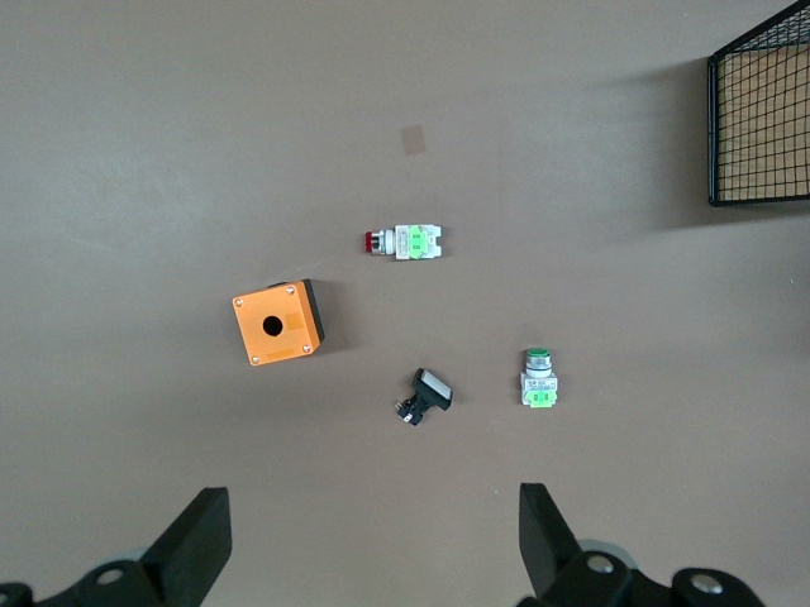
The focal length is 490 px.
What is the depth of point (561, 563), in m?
0.112
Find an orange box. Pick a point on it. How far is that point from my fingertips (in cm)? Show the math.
Where the fingertips would meet: pixel (378, 494), depth: about 16.4 cm
Orange box: pixel (276, 316), depth: about 51.5 cm
Forward = object depth - fingertip depth = 51.5 - 16.4 = 35.1 cm
Right of the fingertips: about -12.9 cm
Down from the fingertips: about -5.4 cm
Distance = sqrt(forward^2 + right^2 + down^2) = sqrt(35.1^2 + (-12.9)^2 + (-5.4)^2) = 37.8 cm
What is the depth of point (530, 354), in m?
0.560
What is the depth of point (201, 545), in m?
0.130
